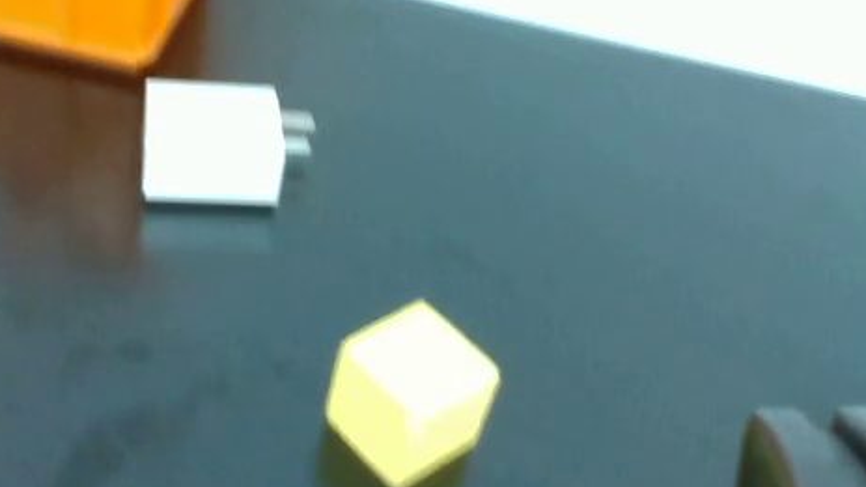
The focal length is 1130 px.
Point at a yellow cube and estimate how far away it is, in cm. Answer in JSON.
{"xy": [413, 390], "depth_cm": 34.2}
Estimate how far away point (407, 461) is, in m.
0.35
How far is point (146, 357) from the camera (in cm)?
37.8
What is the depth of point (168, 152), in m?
0.43
